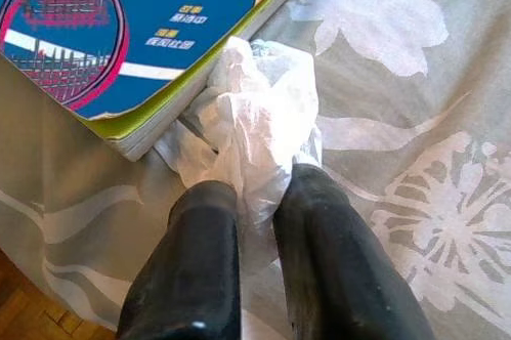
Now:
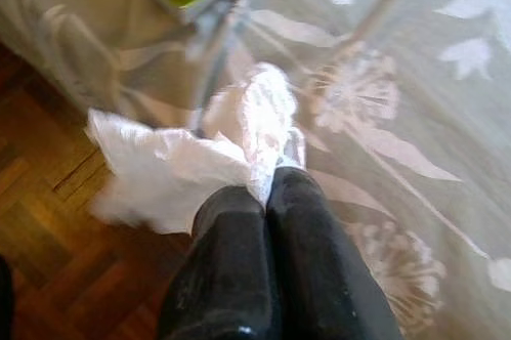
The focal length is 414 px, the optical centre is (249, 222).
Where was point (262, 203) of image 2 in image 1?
moved
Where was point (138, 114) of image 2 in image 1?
[92, 303]
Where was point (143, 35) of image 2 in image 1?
[78, 182]
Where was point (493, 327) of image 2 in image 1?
out of view
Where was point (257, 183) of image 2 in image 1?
moved
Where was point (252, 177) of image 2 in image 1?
moved
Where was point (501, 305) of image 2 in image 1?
out of view
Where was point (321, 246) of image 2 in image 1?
on the gripper
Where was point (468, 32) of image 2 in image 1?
out of view
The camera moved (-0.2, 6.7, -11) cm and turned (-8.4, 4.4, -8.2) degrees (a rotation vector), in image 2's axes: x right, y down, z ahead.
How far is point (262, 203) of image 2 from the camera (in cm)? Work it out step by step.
Match in image 1: it moved, so can't triangulate
Depth ≈ 7.8 cm
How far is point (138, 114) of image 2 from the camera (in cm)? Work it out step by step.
Match in image 1: (92, 303)
Lens distortion: small
Corrected for the turn = (92, 303) rotated by (8.4, -4.4, 8.2) degrees = (51, 217)
Parallax in y = 217 − 114 = 103 px
Pixels from centre = 217 − 222 = -5 px
Depth = (focal length × move down − pixels from centre × move ahead) ÷ parallax = (414 × 6.7 − (-5) × (-11)) ÷ 103 = (2773.8 − 55) ÷ 103 = 2718.8 ÷ 103 = 26.4 cm
